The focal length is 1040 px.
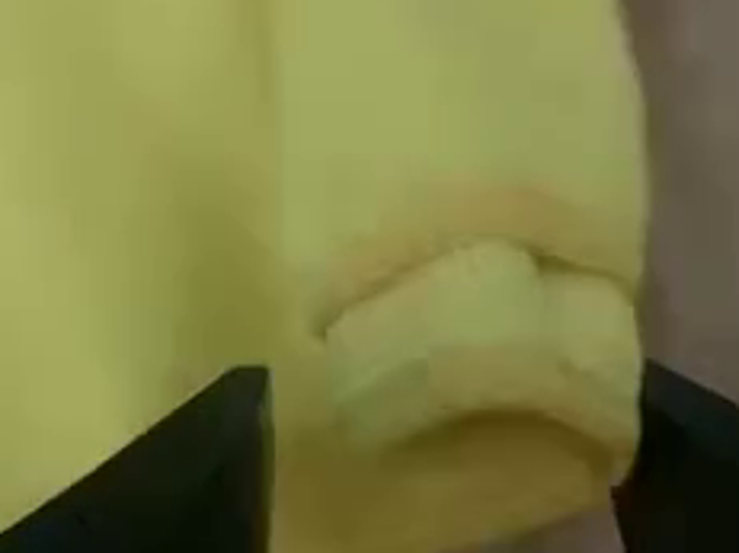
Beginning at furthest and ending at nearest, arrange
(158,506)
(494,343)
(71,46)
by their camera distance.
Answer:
(71,46)
(494,343)
(158,506)

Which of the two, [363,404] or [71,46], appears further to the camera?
[71,46]

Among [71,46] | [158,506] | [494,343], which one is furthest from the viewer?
[71,46]

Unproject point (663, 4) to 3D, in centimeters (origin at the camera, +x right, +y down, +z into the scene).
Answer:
(3.7, -3.4, 13.0)

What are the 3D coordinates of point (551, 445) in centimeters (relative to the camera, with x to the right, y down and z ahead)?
(1.7, 1.6, 10.0)

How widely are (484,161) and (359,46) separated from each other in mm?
19

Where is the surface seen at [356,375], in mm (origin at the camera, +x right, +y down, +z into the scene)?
(-1, 9, 99)

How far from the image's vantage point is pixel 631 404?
96mm

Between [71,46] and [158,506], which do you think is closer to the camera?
[158,506]

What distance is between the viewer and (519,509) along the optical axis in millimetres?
107

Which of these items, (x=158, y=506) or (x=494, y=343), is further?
(x=494, y=343)

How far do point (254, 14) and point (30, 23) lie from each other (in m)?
0.03

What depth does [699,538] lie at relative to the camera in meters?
0.08

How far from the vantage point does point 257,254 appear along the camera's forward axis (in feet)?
0.37

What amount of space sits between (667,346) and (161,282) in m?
0.06

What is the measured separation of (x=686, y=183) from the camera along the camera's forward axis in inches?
4.93

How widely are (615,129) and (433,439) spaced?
1.45 inches

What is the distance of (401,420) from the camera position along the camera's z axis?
98mm

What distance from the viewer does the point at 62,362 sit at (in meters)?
0.12

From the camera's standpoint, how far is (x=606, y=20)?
0.11 m

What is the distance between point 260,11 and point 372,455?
5.4cm

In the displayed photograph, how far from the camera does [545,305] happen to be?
0.10 m
